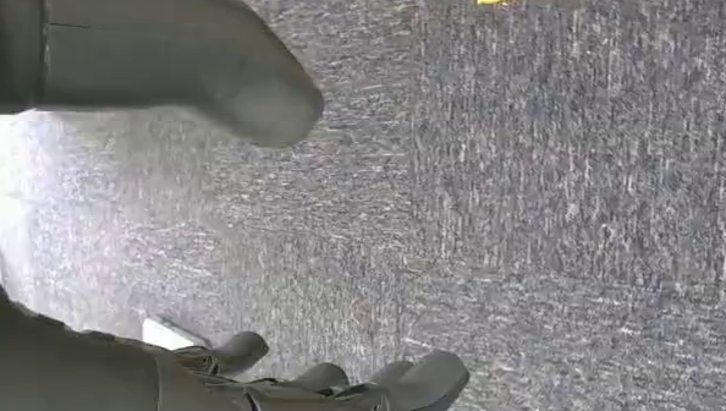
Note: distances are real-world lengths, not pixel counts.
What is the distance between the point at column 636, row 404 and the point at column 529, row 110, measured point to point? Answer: 34.1 cm
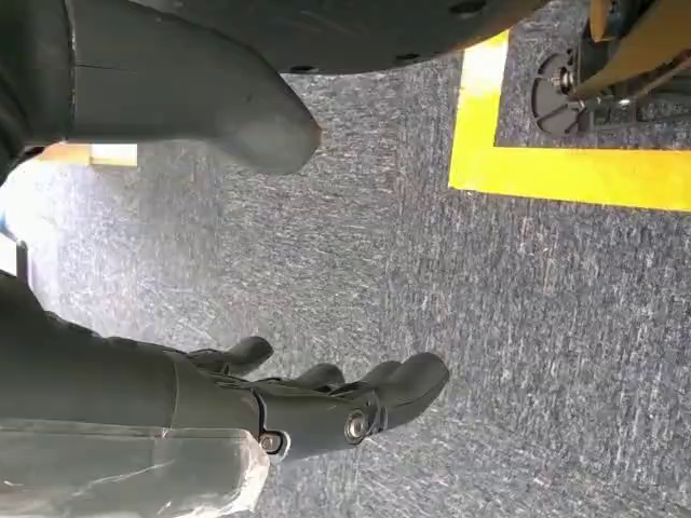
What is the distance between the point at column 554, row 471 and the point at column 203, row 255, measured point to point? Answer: 91.5 cm
